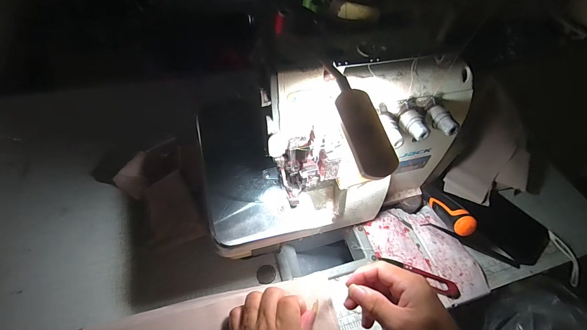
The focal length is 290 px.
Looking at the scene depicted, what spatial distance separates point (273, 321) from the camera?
26.2 centimetres

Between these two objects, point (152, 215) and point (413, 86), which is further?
point (152, 215)

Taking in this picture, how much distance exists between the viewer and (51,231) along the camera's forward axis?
1.301 ft

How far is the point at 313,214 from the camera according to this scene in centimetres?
37.7

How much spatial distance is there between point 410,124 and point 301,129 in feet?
0.369

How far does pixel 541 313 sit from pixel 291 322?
1.148 feet

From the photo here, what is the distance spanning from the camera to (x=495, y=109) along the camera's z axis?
0.476 metres

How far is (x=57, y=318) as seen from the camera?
334 mm

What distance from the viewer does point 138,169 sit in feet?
1.405

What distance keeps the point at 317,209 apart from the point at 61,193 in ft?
1.236

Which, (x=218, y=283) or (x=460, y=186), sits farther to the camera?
(x=460, y=186)

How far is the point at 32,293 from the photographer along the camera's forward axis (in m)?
0.347

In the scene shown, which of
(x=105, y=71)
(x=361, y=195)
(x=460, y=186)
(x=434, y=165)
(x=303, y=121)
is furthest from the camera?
(x=105, y=71)

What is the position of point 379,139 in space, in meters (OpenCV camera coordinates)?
(0.069, -0.021, 0.237)

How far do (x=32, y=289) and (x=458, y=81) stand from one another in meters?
0.546

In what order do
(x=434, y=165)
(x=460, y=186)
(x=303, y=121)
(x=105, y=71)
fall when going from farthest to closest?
(x=105, y=71), (x=460, y=186), (x=434, y=165), (x=303, y=121)

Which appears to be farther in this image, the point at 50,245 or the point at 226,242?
the point at 50,245

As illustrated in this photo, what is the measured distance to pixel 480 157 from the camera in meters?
0.475

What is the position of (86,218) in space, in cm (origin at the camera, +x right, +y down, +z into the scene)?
(-29.2, 7.5, 41.2)

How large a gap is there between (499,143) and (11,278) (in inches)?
27.70

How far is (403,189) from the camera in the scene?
45.1cm

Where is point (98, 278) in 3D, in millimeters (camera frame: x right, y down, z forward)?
(-244, 141, 367)

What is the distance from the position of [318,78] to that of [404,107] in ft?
0.347
